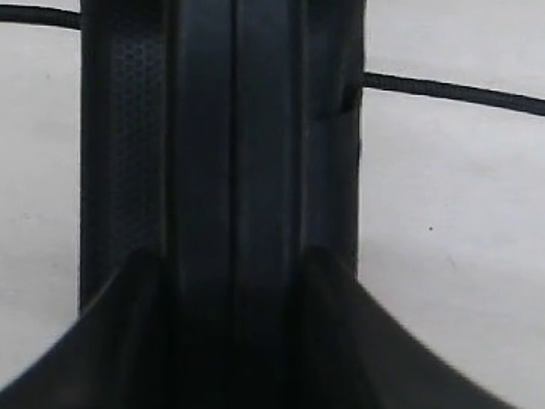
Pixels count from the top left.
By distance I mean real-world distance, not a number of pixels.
| Euclidean point (366, 298)–point (437, 388) | 0.023 meters |
| larger camera distance point (15, 350) or point (437, 388) | Point (15, 350) |
| farther target (point (366, 298), point (391, 304)) | Point (391, 304) |
